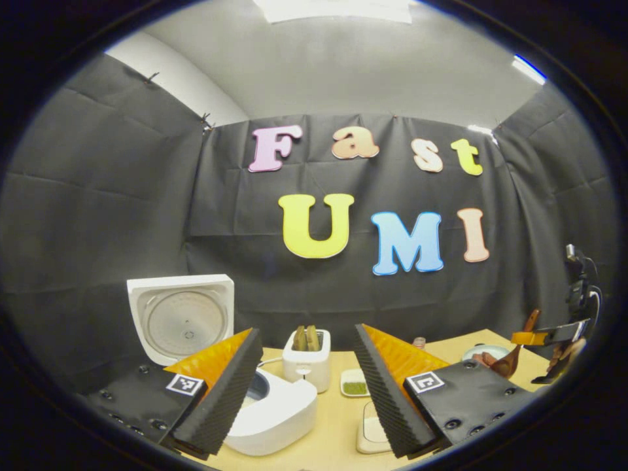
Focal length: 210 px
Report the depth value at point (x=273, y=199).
roughly 1.023 m
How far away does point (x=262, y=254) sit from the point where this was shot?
roughly 0.978 m
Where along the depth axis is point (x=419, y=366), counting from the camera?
roughly 0.078 m
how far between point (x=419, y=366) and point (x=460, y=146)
roughly 1.410 m
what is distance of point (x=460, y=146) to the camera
roughly 0.946 m
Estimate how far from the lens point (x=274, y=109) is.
roughly 2.422 m
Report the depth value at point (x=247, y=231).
roughly 0.997 m
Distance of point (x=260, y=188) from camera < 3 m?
yes
